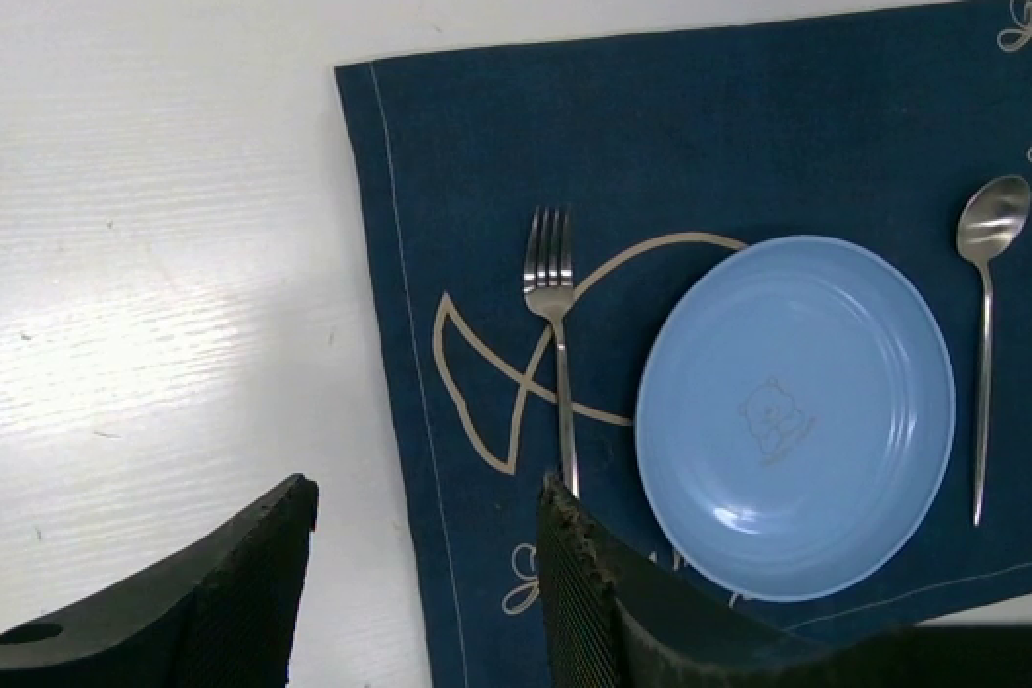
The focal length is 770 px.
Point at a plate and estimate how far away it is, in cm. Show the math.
Location: (794, 403)
Opposite edges: (794, 237), (794, 601)
Size in pixels = 601 − 237 = 364 px
Physical size ≈ 20.0 cm
Distance from the camera = focal length × physical size / size in pixels = 770 × 20.0 / 364 = 42.3 cm
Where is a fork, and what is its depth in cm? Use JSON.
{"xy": [548, 262], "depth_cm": 39.6}
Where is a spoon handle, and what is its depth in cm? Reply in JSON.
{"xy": [986, 311], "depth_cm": 46.2}
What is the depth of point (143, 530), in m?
0.367
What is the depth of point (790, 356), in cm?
43.3
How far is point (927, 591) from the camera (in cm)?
47.3
